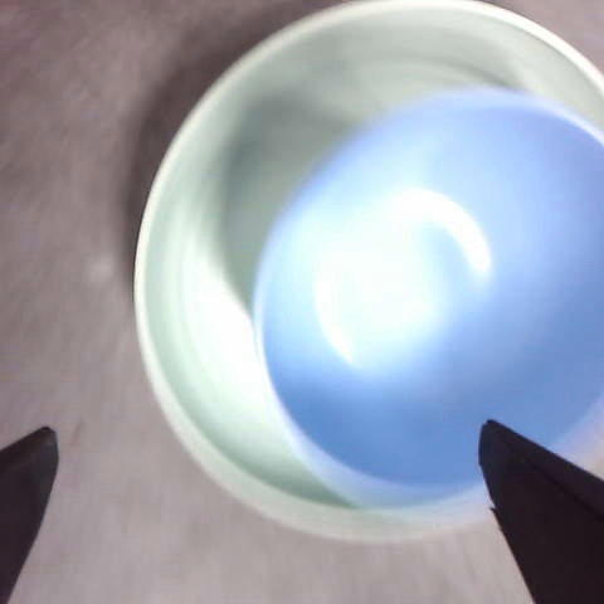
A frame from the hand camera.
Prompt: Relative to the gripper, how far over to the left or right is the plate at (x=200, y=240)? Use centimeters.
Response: 2.7cm to the left

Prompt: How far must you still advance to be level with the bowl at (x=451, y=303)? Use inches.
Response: Roughly 4.4in

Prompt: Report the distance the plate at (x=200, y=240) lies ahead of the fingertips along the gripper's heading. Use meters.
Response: Roughly 0.101m

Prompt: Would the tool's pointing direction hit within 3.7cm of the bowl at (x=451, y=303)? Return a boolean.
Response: False

